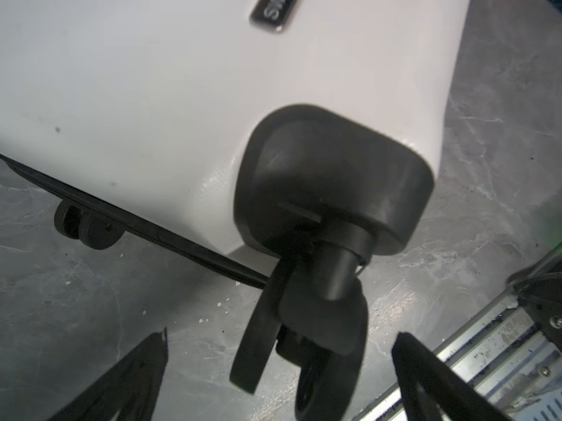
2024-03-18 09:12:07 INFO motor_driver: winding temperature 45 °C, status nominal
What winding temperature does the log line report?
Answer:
45 °C
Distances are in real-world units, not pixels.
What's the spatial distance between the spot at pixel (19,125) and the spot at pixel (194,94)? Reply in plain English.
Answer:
The 3D distance between the spot at pixel (19,125) and the spot at pixel (194,94) comes to 8.4 centimetres.
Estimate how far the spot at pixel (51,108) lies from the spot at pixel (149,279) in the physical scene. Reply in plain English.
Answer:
The Euclidean distance from the spot at pixel (149,279) to the spot at pixel (51,108) measures 23.6 centimetres.
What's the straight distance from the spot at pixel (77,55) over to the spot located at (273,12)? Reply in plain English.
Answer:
The actual distance between the spot at pixel (77,55) and the spot located at (273,12) is close to 8.4 centimetres.
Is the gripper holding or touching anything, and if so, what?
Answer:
Nothing that can be clearly seen
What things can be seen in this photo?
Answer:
A white case with a black fitting and small black wheels, a grey marbled floor, a ridged silver strip and two dark gripper fingers.
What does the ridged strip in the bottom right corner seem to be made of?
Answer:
Metal, by its look
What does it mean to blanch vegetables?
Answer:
Boil them briefly, then chill in cold water
